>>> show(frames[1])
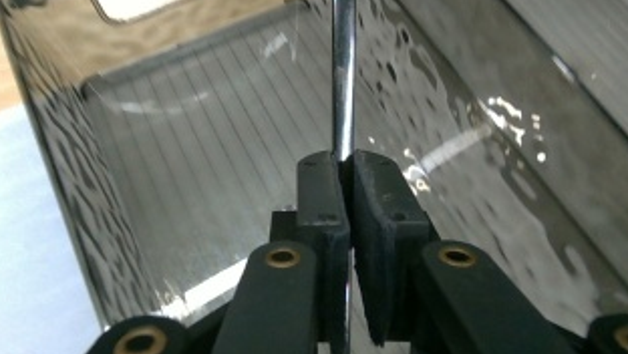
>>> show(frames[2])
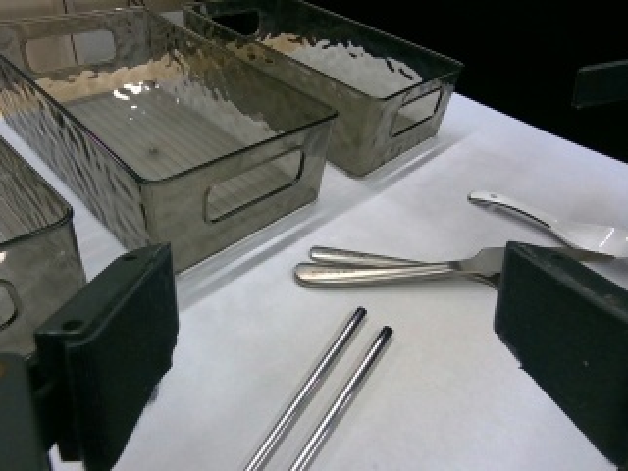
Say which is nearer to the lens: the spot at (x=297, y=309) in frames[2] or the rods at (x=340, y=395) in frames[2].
The rods at (x=340, y=395) in frames[2]
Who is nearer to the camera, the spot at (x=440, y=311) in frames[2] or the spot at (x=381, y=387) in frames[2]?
The spot at (x=381, y=387) in frames[2]
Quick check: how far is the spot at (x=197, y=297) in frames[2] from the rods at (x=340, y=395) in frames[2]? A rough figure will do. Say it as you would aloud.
One hundred three millimetres
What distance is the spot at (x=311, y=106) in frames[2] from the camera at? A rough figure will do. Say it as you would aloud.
Three hundred seventeen millimetres
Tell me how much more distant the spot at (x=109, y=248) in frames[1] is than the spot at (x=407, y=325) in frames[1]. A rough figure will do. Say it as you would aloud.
Ninety millimetres
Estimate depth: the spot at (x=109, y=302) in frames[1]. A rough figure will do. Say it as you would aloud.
One hundred forty-three millimetres
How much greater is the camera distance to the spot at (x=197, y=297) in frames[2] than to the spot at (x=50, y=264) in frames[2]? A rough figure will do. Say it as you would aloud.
Seventy millimetres
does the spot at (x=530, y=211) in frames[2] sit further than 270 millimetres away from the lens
Yes
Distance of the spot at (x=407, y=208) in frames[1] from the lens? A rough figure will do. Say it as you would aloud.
Eighty-two millimetres
